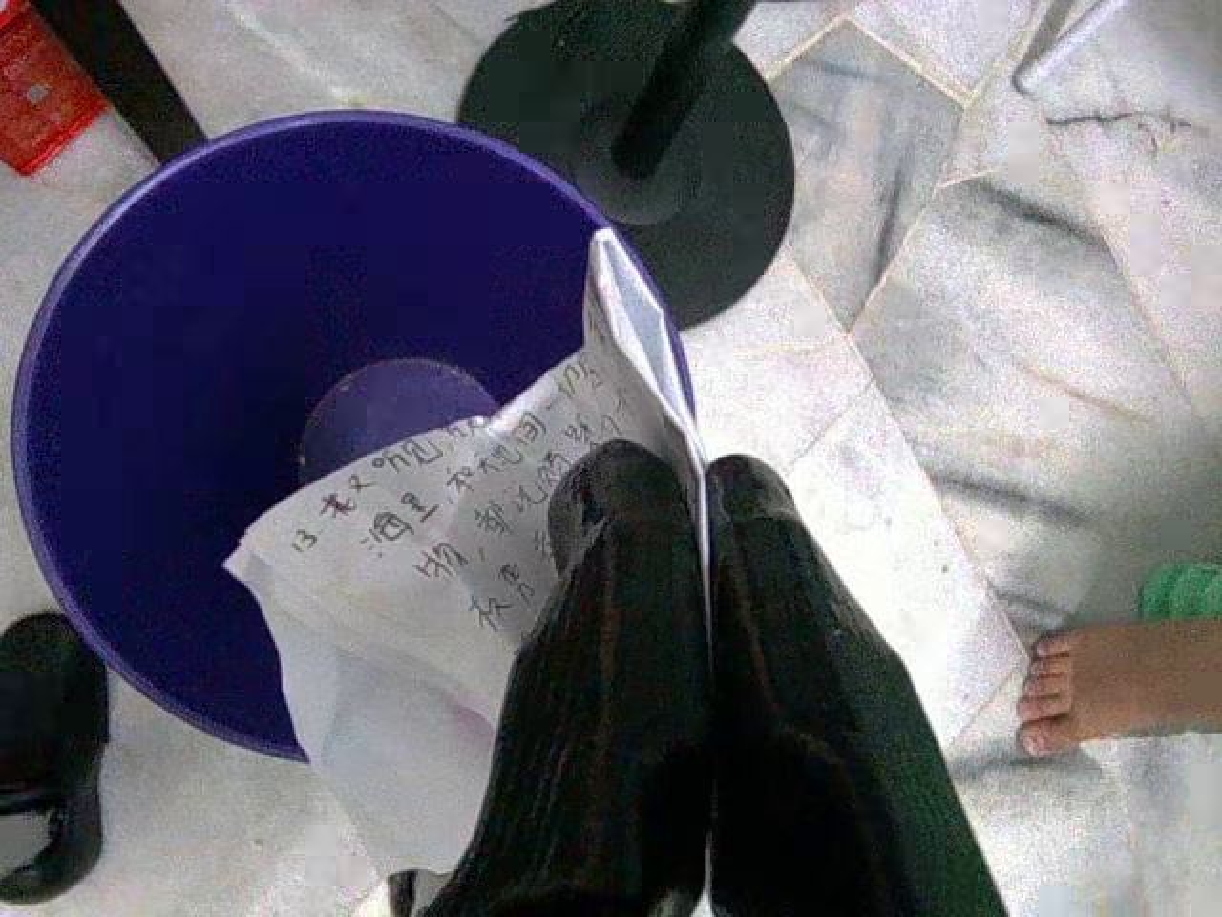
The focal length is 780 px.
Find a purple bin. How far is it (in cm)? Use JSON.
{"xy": [312, 249], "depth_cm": 39.6}
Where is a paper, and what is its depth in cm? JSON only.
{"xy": [401, 577], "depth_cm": 11.4}
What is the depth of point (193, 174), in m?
0.306
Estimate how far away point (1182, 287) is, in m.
0.799
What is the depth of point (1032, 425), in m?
0.755
